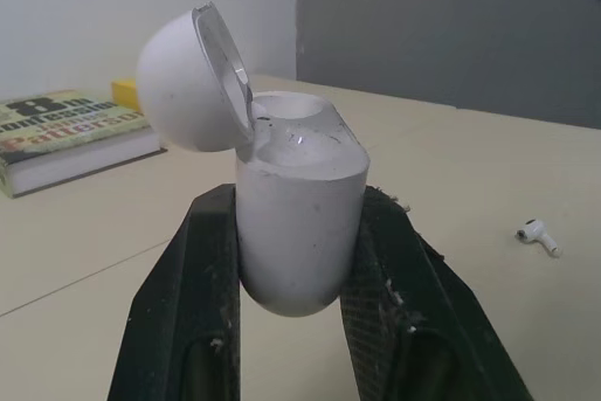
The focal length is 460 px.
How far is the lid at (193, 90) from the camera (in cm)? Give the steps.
Physical size: about 2.0 cm
Endpoints: (168, 23), (216, 150)
Size in the image = sqrt((216 - 168)^2 + (150 - 23)^2) = 136 px
Depth = focal length * physical size / size in the image = 460 * 2.0 / 136 = 6.8 cm
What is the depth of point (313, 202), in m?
0.068
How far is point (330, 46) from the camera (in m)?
0.848
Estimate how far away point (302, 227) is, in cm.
7.0
